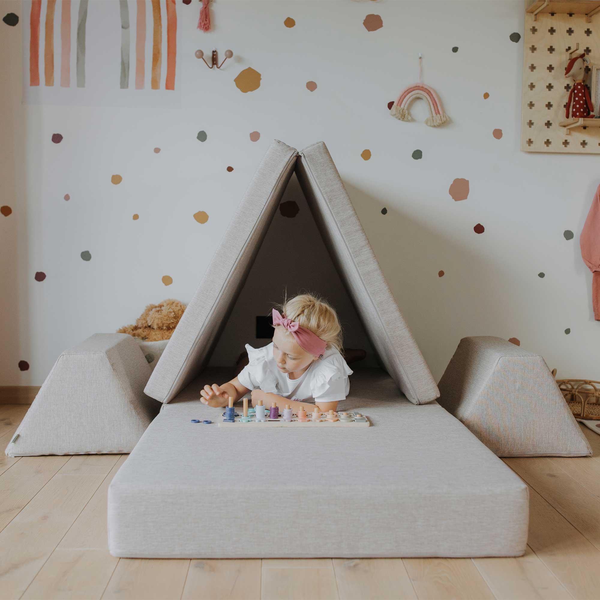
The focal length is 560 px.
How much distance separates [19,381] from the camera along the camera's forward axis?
2.62 metres

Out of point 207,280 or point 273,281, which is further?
point 273,281

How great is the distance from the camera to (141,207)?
102 inches

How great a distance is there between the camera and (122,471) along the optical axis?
130 cm

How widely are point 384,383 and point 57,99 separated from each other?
1916 millimetres

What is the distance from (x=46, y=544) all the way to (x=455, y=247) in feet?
6.74

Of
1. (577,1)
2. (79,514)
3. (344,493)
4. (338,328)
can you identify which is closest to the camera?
(344,493)

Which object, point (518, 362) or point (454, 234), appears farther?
point (454, 234)

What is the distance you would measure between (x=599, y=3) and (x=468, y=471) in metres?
2.24

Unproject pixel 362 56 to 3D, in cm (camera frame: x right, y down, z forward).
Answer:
(29, -111, 254)

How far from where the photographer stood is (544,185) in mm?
2613

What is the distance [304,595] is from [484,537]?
1.41 feet

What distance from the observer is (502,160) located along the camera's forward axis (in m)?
2.60

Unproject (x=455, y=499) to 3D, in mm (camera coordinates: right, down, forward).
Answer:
(346, 442, 1236)

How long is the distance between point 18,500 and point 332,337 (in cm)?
103

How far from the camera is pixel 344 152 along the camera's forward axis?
257 cm

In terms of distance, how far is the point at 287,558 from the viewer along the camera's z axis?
49.3 inches

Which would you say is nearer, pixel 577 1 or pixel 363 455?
pixel 363 455

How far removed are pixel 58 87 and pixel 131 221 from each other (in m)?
0.67

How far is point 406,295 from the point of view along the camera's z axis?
2668 mm

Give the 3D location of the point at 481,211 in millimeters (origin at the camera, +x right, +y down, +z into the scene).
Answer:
(852, -414, 2619)

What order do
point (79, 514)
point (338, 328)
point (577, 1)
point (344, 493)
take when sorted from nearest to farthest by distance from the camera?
point (344, 493), point (79, 514), point (338, 328), point (577, 1)

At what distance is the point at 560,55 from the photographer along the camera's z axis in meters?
2.54
